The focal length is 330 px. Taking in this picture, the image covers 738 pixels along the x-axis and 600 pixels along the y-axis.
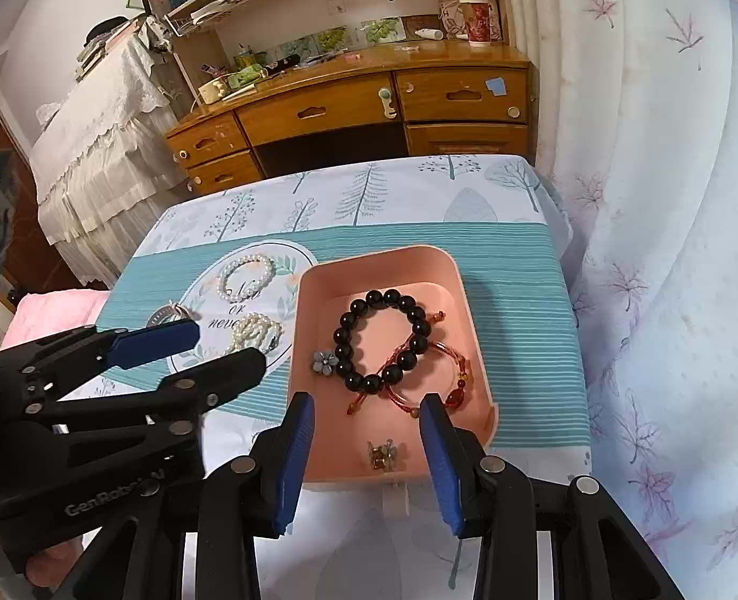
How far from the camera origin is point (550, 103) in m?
0.53

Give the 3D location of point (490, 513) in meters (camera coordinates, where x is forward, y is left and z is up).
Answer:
(0.061, -0.029, -0.050)

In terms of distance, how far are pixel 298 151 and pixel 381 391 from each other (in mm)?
906

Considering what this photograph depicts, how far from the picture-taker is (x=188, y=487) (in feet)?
0.22

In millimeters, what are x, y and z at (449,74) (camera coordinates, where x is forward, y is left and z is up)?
(653, -198, 561)

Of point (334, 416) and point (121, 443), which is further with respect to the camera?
point (334, 416)

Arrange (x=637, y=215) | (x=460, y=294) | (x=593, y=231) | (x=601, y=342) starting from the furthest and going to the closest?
1. (x=601, y=342)
2. (x=593, y=231)
3. (x=637, y=215)
4. (x=460, y=294)

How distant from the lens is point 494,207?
343mm

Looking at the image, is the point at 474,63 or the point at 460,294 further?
the point at 474,63

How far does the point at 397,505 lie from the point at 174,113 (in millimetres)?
1473

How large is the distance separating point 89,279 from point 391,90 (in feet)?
7.66

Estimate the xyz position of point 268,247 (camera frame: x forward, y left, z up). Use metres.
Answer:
(0.390, 0.124, 0.067)

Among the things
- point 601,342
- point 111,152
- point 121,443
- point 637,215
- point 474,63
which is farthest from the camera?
point 111,152

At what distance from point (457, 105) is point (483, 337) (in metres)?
0.72

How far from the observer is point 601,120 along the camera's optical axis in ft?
1.14

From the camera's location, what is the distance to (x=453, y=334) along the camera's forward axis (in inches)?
10.06

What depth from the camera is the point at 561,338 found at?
231 millimetres

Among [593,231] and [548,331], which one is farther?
[593,231]

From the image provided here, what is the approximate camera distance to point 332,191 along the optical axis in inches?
17.14

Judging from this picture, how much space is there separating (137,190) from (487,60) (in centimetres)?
126.7

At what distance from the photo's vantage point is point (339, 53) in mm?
952

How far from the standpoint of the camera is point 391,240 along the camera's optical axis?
0.34 metres

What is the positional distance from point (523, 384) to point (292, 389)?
0.17 meters
